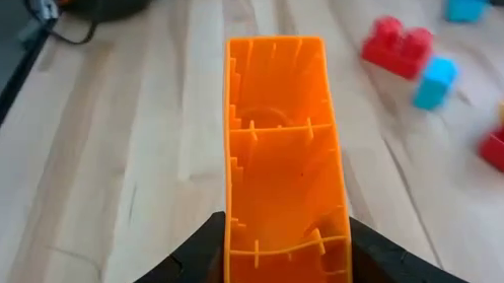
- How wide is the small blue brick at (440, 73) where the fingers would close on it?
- 2.3 cm
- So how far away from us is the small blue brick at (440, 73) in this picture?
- 27.6 cm
